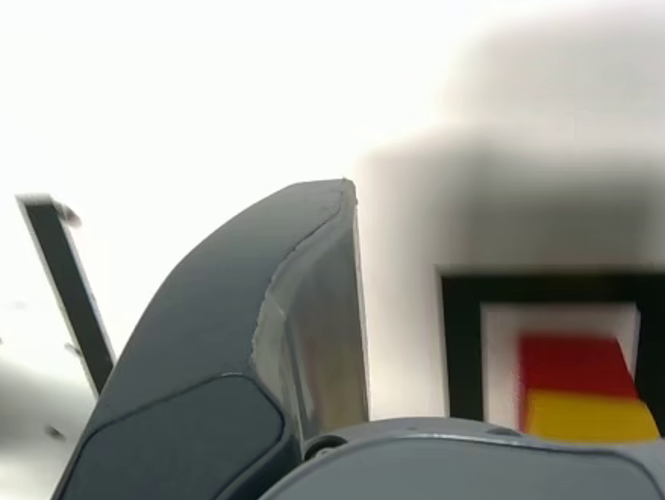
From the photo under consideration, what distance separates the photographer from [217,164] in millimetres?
247

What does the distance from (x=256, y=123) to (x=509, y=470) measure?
0.198m

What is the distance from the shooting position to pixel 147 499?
0.063 meters

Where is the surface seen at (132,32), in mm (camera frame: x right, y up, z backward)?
(-78, 85, -230)

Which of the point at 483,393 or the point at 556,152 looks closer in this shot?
the point at 556,152

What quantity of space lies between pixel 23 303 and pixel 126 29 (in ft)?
0.522

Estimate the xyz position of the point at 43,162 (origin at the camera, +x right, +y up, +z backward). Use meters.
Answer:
(-0.129, 0.039, -0.266)

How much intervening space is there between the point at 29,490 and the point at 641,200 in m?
0.390

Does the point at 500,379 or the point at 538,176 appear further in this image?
the point at 500,379

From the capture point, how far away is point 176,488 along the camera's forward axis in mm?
64

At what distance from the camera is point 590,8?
19.0 cm

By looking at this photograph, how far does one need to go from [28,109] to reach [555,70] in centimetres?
21.5

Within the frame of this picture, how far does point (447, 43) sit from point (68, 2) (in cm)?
14.7

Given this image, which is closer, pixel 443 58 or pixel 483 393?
pixel 443 58

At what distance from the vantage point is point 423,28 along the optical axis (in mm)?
205

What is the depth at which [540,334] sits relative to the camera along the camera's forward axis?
24.9cm

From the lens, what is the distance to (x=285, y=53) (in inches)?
8.67

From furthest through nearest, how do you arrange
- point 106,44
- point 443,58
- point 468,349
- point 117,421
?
1. point 468,349
2. point 106,44
3. point 443,58
4. point 117,421

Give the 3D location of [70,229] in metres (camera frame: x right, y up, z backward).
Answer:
(-0.123, 0.010, -0.279)

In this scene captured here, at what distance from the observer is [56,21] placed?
235mm

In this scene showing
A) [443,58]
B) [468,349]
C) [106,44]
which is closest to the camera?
[443,58]

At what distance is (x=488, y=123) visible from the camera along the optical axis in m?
0.215

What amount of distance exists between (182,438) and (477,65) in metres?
0.177
